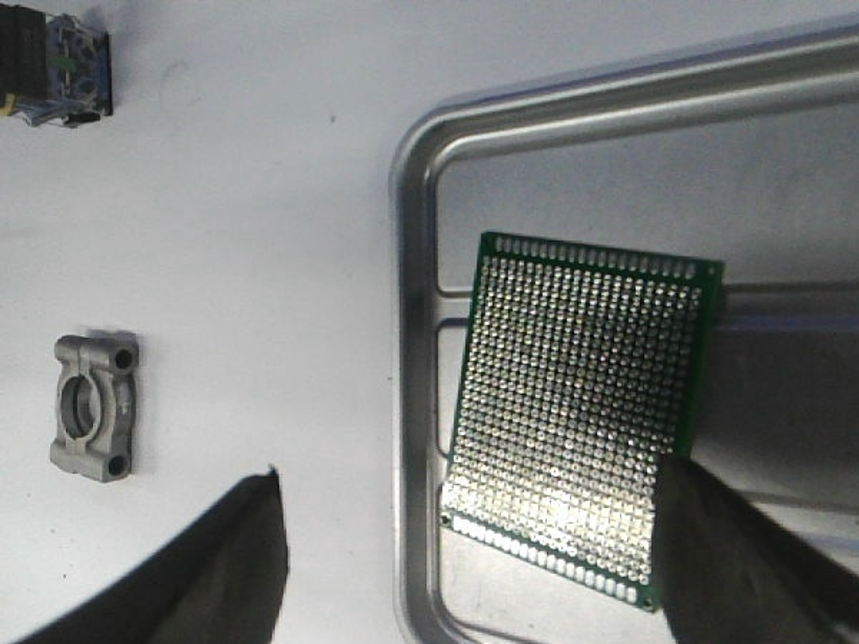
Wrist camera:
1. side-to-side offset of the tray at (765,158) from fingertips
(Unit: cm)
Estimate: 6.1 cm to the right.
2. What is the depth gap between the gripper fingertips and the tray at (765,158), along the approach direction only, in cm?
About 5.2 cm along the axis.
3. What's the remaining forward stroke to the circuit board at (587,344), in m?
Still 0.058 m.
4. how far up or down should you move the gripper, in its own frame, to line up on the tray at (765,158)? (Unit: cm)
Move 5.2 cm up.
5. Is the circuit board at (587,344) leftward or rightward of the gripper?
Confirmed: right.
